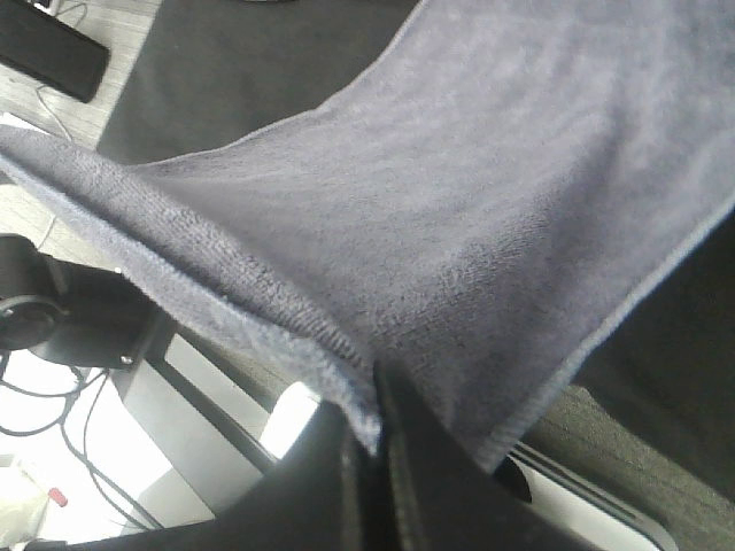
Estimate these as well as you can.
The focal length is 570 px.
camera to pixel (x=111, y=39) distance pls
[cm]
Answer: 178.3 centimeters.
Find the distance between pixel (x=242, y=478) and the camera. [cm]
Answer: 51.8 centimeters or so.
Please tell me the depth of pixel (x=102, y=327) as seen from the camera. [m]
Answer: Depth: 0.569 meters.
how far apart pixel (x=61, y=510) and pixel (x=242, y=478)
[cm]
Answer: 78.5 centimeters
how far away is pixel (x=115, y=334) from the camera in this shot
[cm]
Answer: Its depth is about 58.4 centimeters.
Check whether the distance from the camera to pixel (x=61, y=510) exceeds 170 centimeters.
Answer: no
